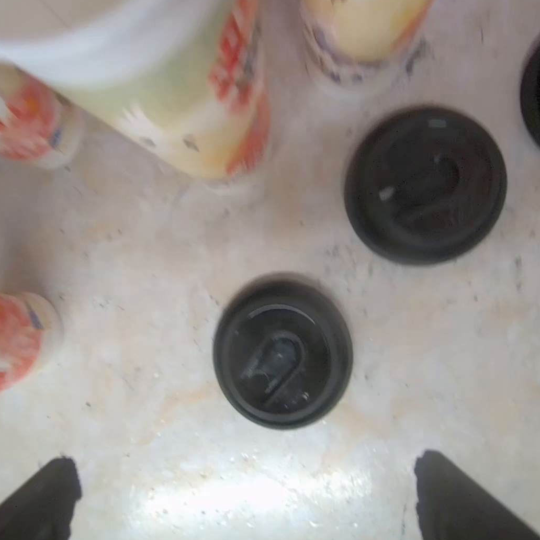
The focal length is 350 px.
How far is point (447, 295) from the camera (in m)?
0.217
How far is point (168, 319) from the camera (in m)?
0.250
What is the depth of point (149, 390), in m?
0.252
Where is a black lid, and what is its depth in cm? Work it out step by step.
Pixel: (282, 337)
Edges: (217, 374), (348, 333)
Apparent size = sqrt((348 - 217)^2 + (374 - 333)^2) = 137 px
Real size: about 8.6 cm
Distance from the camera = focal length * real size / apparent size = 350 * 8.6 / 137 = 22.0 cm
